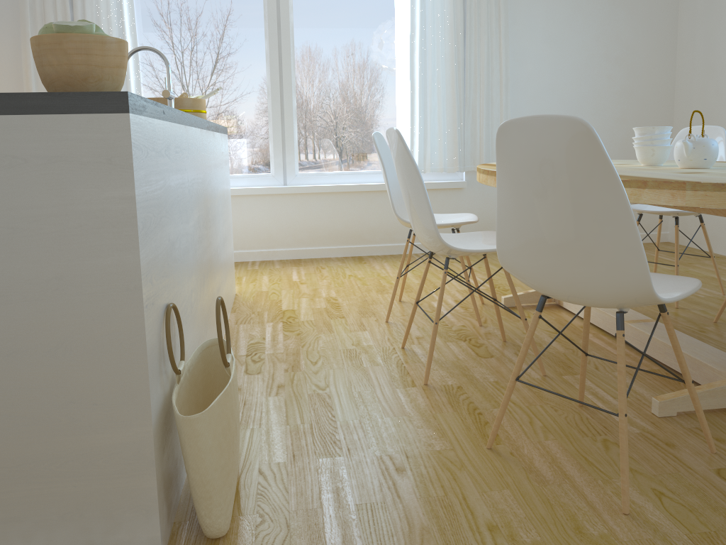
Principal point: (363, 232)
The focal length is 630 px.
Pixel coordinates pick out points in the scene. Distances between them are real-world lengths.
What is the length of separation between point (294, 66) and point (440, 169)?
1307 mm

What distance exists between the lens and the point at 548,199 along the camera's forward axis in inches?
57.4

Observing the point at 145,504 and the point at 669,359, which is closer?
the point at 145,504

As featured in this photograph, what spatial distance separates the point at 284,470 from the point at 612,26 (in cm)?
438

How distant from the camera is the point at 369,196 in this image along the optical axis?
4715 millimetres

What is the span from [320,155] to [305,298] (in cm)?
155

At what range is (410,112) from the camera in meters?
4.76

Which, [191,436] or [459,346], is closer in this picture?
[191,436]

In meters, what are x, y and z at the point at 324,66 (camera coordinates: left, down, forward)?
(0.29, -1.23, 4.63)

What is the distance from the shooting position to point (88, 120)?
3.79 ft

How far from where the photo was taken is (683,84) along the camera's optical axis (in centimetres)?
482

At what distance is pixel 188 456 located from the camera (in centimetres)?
127

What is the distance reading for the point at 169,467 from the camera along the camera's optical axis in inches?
55.3

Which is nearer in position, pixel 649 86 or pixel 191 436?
pixel 191 436

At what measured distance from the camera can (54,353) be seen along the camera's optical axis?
1.20 m

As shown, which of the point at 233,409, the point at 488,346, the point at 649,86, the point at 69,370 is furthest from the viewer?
the point at 649,86

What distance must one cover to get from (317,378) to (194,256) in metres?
0.67

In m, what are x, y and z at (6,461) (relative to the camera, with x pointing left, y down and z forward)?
(0.69, 0.44, 1.22)

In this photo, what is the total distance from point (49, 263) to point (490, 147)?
3912 mm

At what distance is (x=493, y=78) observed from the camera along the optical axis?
466 cm

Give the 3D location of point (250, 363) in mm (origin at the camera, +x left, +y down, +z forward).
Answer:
(441, 513, 2464)

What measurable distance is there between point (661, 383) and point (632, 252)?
3.40ft

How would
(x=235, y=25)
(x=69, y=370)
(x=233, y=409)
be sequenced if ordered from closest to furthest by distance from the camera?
(x=69, y=370) < (x=233, y=409) < (x=235, y=25)
